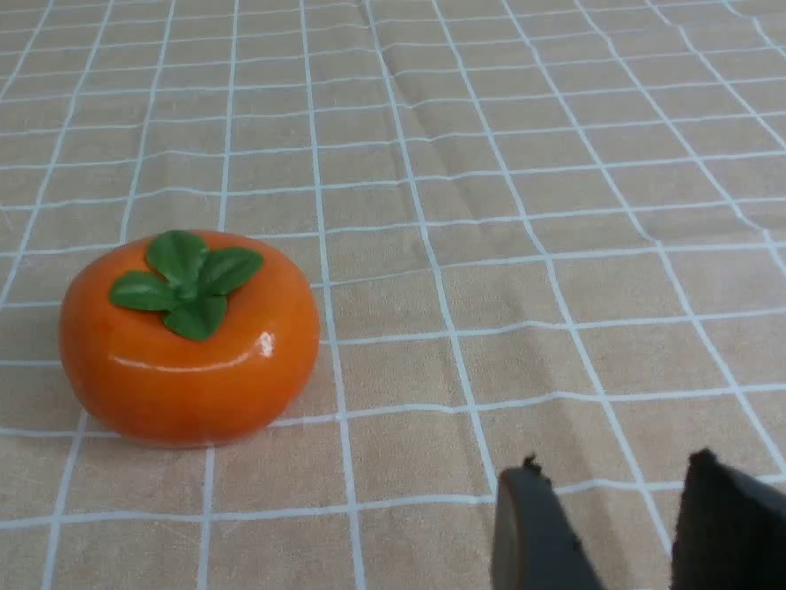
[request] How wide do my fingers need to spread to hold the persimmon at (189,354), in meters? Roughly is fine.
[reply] 0.09
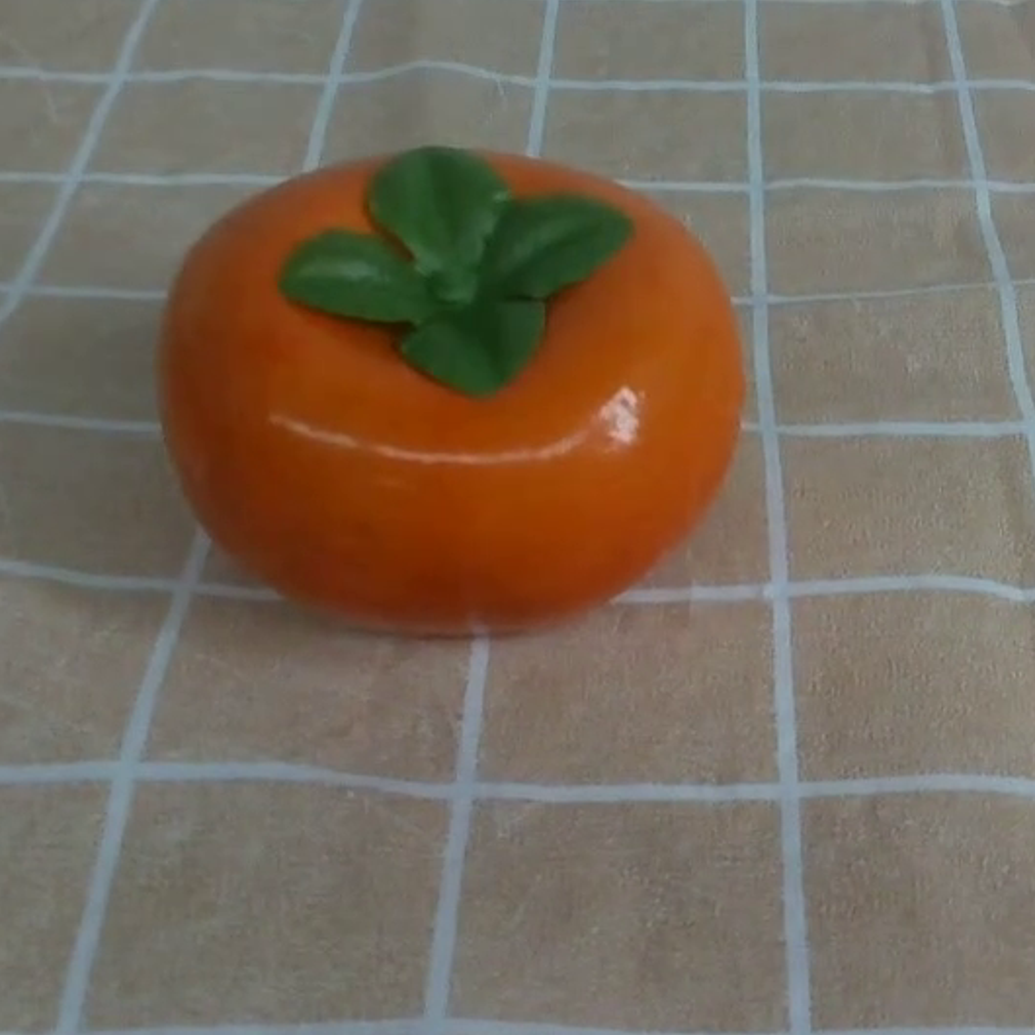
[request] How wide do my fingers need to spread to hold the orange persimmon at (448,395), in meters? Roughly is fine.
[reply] 0.09
